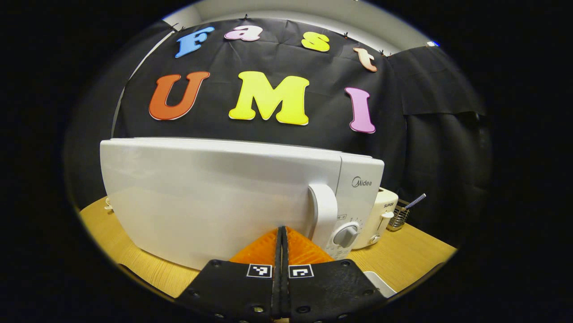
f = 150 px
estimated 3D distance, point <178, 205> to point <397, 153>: 96.1 cm
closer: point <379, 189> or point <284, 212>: point <284, 212>
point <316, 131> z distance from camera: 59.0 cm
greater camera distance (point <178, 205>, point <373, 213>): point <373, 213>
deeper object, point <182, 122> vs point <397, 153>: point <397, 153>
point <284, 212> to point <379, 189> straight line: 27.5 cm
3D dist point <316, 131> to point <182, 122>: 58.4 cm
